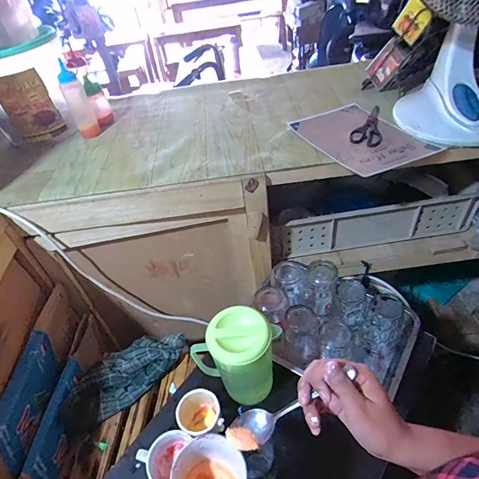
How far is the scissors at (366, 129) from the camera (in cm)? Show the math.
Edges: (379, 109), (349, 141)
True size across the view ≈ 10.4 cm
Size in the image = √((379 − 349)² + (141 − 109)²) = 44 px
Focal length ≈ 350 px
Distance from the camera = focal length × true size ÷ size in the image = 350 × 10.4 ÷ 44 = 82.7 cm
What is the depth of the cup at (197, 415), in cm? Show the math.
Edges: (196, 388), (196, 436)
True size across the view ≈ 8.8 cm
Size in the image = 436 − 388 = 48 px
Distance from the camera = focal length × true size ÷ size in the image = 350 × 8.8 ÷ 48 = 64.2 cm
